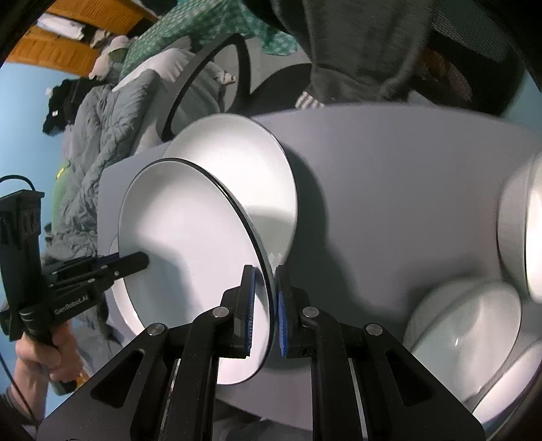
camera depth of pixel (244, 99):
43.7 centimetres.
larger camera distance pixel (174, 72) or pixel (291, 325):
Pixel (174, 72).
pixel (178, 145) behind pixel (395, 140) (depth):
5.5 centimetres.
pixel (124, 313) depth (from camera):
27.2 centimetres.
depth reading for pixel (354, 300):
15.1 centimetres.
